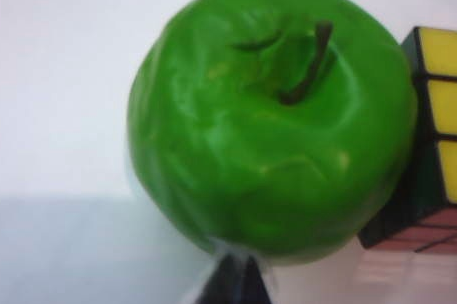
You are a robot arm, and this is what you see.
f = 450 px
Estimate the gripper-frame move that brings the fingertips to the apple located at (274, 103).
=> 0.007 m to the right, 0.025 m up, 0.028 m forward
